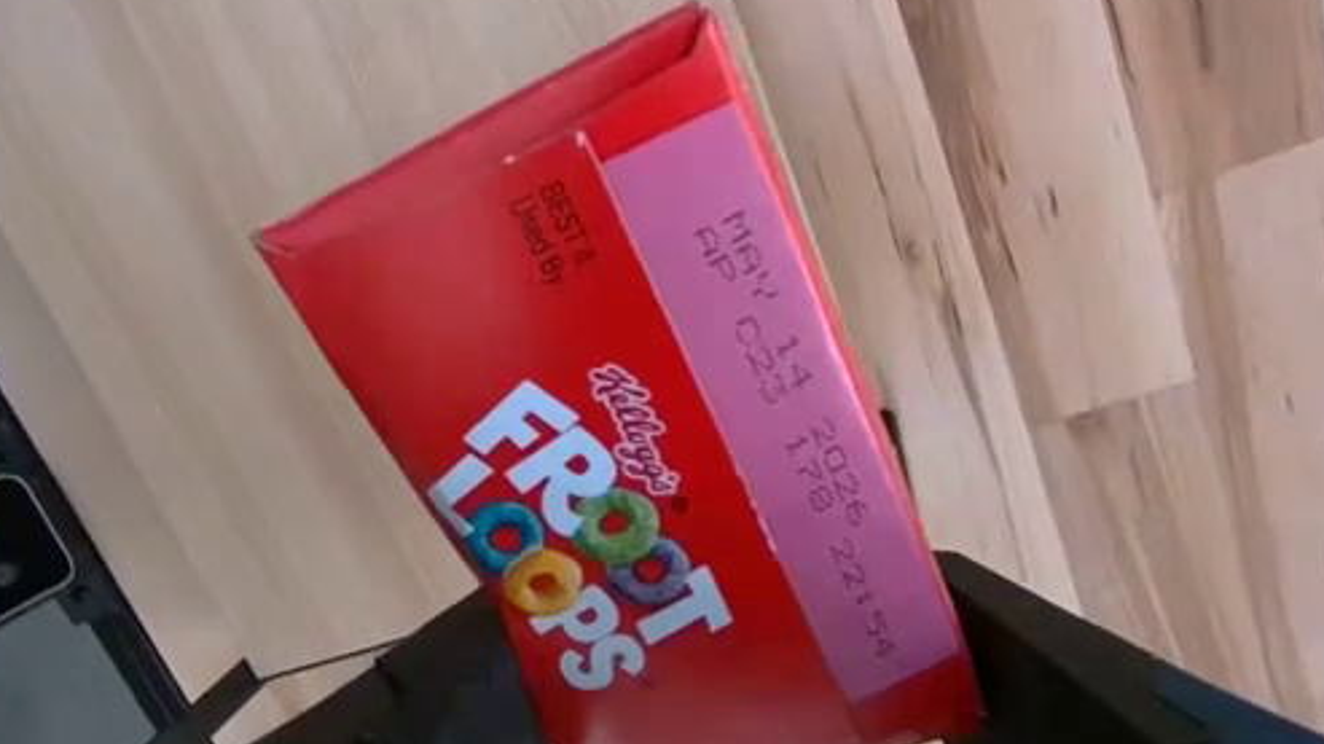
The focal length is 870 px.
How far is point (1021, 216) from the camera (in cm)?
22.6
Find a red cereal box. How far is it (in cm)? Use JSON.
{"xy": [557, 291], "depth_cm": 7.2}
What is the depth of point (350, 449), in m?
0.236
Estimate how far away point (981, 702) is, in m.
0.088
